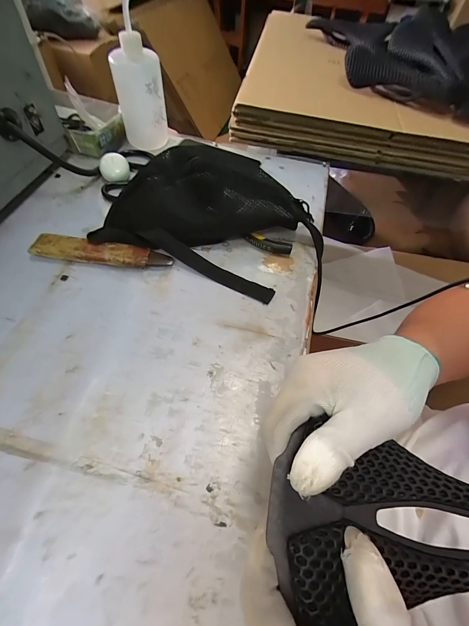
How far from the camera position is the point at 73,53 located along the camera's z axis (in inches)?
58.10

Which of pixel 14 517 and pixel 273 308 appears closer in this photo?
pixel 14 517

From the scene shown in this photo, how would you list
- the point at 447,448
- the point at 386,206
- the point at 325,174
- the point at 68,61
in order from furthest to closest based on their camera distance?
the point at 68,61
the point at 386,206
the point at 325,174
the point at 447,448

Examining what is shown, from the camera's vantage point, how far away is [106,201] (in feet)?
1.563

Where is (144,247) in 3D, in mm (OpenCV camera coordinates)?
(-126, -92, 409)

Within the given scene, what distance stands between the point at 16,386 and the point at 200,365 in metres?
0.192

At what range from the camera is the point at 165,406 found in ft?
1.000

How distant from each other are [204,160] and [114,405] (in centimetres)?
32.1

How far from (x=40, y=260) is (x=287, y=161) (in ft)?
1.518

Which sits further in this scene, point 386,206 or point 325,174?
point 386,206

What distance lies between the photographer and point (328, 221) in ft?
3.025

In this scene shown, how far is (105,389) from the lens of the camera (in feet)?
1.020

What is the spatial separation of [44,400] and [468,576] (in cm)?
36.5

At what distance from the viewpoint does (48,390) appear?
0.306 metres

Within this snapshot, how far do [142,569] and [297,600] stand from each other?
13.7 cm

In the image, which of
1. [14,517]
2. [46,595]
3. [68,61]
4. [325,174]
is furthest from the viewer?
[68,61]

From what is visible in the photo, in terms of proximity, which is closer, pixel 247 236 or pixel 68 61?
pixel 247 236

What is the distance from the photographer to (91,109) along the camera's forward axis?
58.6 cm

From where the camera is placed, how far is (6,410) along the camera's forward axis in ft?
0.958

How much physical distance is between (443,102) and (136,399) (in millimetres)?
719

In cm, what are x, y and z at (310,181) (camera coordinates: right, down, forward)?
(13.7, -23.8, 52.9)

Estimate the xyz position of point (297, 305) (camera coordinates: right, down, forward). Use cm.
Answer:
(8.3, -1.0, 38.3)

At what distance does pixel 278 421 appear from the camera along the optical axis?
192 mm
